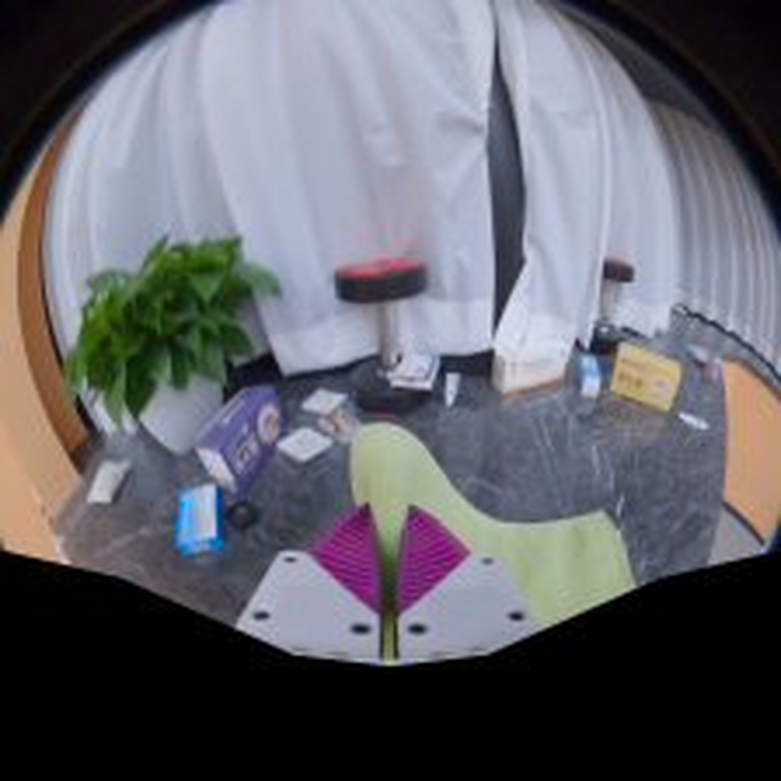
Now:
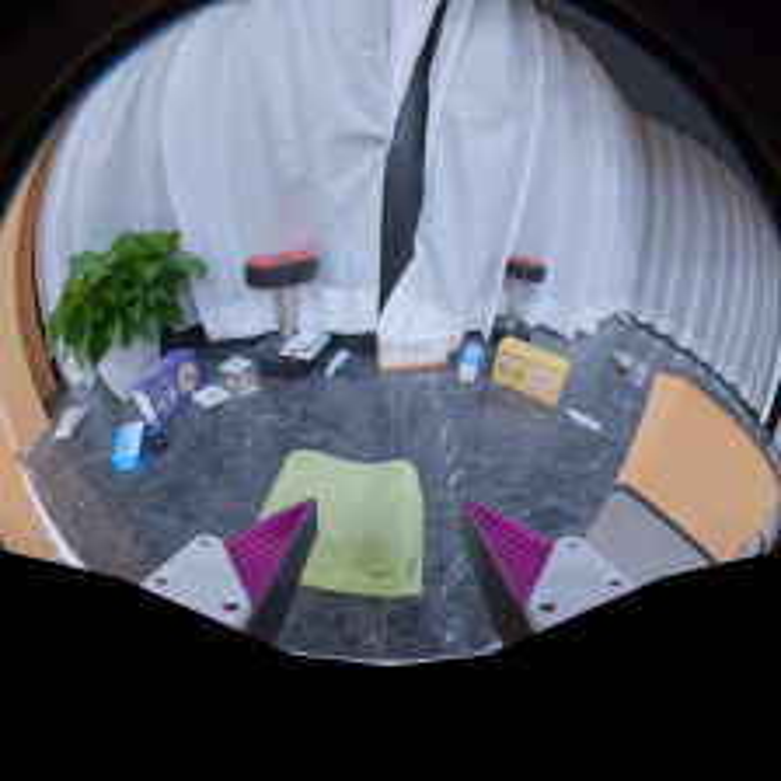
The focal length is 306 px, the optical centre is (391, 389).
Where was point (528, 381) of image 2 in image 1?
[646, 389]
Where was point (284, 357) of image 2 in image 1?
[396, 388]
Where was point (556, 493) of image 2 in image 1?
[694, 499]
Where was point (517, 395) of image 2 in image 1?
[637, 405]
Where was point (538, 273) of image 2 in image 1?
[629, 273]
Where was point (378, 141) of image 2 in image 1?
[477, 130]
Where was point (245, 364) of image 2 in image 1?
[337, 399]
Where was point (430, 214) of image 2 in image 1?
[537, 214]
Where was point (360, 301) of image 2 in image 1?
[475, 315]
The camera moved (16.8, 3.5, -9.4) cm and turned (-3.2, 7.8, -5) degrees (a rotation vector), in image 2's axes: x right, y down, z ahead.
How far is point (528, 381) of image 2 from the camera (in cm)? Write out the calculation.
Match in image 1: (646, 389)
Lens distortion: too large to triangulate
Estimated depth ≈ 64.7 cm
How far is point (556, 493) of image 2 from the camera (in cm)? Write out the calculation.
Match in image 1: (694, 499)
Lens distortion: too large to triangulate
Estimated depth ≈ 43.1 cm
